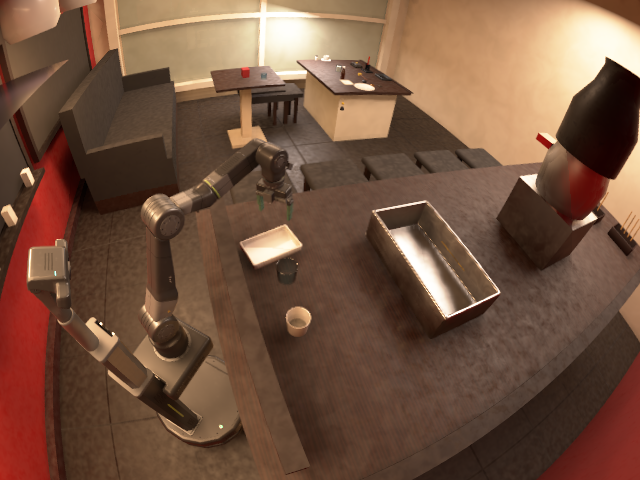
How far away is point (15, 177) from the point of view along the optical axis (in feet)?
4.942

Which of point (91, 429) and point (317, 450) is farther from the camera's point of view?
point (91, 429)

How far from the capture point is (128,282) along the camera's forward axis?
7.508 ft

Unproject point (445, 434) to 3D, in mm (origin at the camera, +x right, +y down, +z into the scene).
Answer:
(401, 621, 841)

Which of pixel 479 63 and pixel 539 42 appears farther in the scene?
pixel 479 63

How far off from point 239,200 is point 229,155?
187.6cm

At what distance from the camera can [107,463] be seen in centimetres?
134.0

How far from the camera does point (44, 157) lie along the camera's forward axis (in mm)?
2101

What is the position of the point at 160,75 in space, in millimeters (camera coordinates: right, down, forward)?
(-2382, -2457, 3948)

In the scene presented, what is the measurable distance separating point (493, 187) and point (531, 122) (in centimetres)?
248.2

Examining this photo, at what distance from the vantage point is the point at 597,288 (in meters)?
1.330

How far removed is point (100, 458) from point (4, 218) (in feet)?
5.303

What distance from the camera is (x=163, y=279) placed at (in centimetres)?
88.7

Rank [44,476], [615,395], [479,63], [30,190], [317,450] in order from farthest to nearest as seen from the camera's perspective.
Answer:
[479,63]
[615,395]
[30,190]
[44,476]
[317,450]

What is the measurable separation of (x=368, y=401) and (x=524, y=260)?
110.5 cm

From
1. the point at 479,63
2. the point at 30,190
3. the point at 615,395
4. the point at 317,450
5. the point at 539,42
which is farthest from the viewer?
the point at 479,63

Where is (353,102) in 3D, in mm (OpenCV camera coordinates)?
(417, -1713, 3735)

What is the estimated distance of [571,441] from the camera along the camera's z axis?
1.614 meters

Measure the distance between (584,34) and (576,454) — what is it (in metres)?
4.043

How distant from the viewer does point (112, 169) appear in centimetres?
249.8

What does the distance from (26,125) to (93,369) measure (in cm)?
193.0

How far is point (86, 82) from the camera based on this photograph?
2385 millimetres

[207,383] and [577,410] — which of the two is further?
[577,410]
